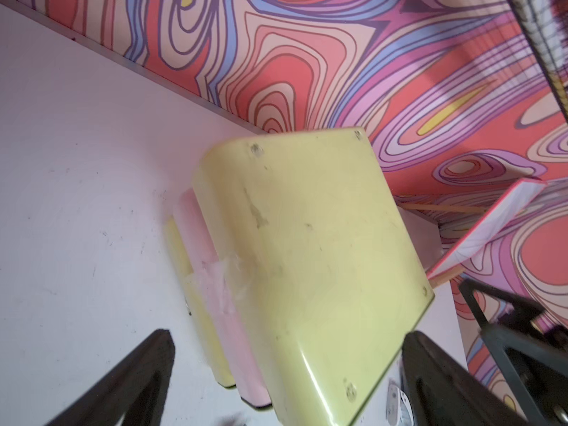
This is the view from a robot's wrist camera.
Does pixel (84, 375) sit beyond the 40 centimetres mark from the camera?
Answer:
no
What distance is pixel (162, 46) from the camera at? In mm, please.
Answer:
That's 384 millimetres.
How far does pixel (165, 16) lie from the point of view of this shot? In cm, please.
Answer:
Somewhere near 34.9 centimetres.
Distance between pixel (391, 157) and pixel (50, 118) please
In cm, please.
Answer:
Somewhere around 62.8 centimetres.
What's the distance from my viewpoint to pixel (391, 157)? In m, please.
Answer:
About 0.587 metres.
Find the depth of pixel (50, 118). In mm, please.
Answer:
About 308 millimetres from the camera.
